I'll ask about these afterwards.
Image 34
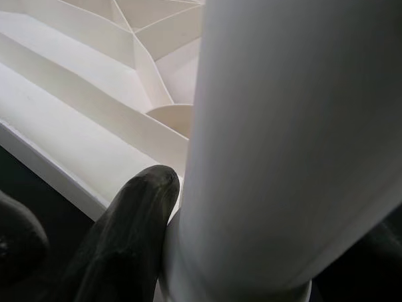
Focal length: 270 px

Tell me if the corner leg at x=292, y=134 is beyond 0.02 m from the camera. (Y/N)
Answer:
Y.
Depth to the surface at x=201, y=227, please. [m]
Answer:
The surface at x=201, y=227 sits about 0.058 m away.
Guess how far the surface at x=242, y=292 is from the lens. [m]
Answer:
Maybe 0.060 m.
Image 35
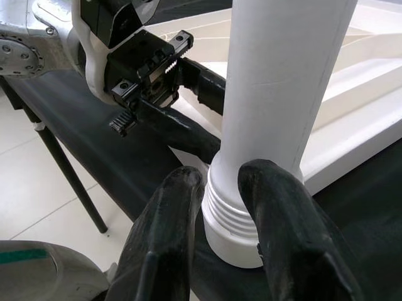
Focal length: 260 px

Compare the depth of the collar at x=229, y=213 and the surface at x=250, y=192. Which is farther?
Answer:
It would be the collar at x=229, y=213.
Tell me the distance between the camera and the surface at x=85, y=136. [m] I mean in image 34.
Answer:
Roughly 0.172 m from the viewpoint.
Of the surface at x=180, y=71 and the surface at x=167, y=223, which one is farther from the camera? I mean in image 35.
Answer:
My answer is the surface at x=180, y=71.
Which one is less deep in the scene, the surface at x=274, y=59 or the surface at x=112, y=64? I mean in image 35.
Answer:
the surface at x=274, y=59
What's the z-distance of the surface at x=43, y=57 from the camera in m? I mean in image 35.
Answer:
I'd estimate 0.205 m.
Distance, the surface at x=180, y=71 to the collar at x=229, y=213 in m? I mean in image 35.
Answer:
Best guess: 0.120 m.
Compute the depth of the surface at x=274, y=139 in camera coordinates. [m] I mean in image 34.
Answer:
Its depth is about 0.047 m.
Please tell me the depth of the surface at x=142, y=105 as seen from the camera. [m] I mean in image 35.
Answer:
I'd say 0.167 m.
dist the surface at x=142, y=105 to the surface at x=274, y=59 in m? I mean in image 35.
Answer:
approx 0.107 m
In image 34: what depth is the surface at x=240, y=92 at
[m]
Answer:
About 0.047 m.
